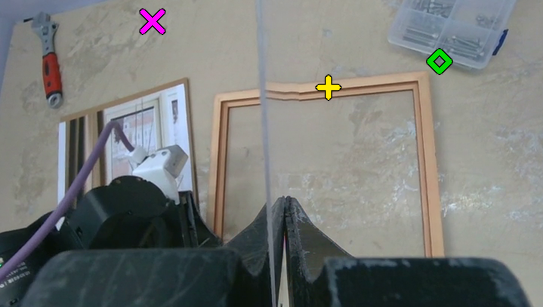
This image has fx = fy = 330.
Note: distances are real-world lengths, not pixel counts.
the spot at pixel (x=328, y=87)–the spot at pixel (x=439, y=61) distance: 162 mm
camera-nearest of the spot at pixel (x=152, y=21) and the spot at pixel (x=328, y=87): the spot at pixel (x=328, y=87)
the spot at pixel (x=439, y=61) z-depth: 454 mm
